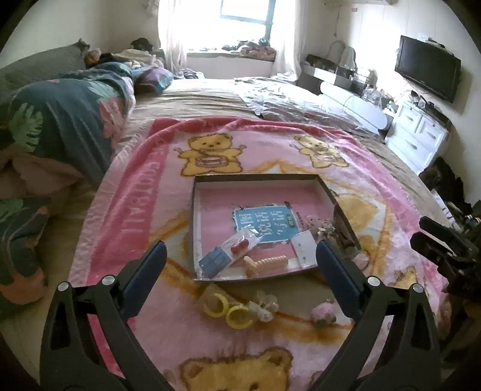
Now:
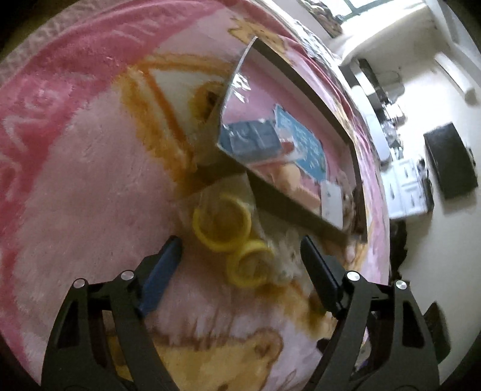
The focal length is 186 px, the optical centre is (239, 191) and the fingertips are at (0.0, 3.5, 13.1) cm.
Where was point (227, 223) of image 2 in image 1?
[217, 304]
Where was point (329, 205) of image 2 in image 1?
[303, 251]
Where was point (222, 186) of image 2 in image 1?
[207, 291]
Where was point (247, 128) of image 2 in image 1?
[207, 259]
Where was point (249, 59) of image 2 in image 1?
[202, 191]
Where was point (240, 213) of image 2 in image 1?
[219, 299]
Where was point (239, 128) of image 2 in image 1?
[203, 262]
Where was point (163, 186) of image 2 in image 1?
[189, 299]
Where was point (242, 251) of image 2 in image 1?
[228, 314]
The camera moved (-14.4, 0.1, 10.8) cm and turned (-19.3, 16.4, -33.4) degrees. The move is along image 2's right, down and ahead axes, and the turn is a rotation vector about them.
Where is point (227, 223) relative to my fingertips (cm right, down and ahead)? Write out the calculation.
In image 1: (217, 304)
Lens distortion: too large to triangulate
Estimated depth ~ 11.6 cm
Right of the camera = (x - centre x) * depth / focal length = (227 - 239) * 11.6 / 186 = -0.7 cm
Down from the camera = (y - centre y) * depth / focal length = (223 - 191) * 11.6 / 186 = 2.0 cm
Offset = (right, down, depth) - fingertips = (-0.7, 2.0, 11.6) - (0.0, 3.5, 13.1) = (-0.7, -1.5, -1.5) cm
Is that point where the fingertips would close? maybe
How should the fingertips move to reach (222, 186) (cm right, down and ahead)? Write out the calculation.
In image 1: (207, 291)
Lens distortion: too large to triangulate
Estimated depth ~ 11.6 cm
Right of the camera = (x - centre x) * depth / focal length = (222 - 239) * 11.6 / 186 = -1.1 cm
Down from the camera = (y - centre y) * depth / focal length = (186 - 191) * 11.6 / 186 = -0.3 cm
Offset = (right, down, depth) - fingertips = (-1.1, -0.3, 11.6) - (0.0, 3.5, 13.1) = (-1.1, -3.8, -1.5) cm
Is that point where the fingertips would close? no
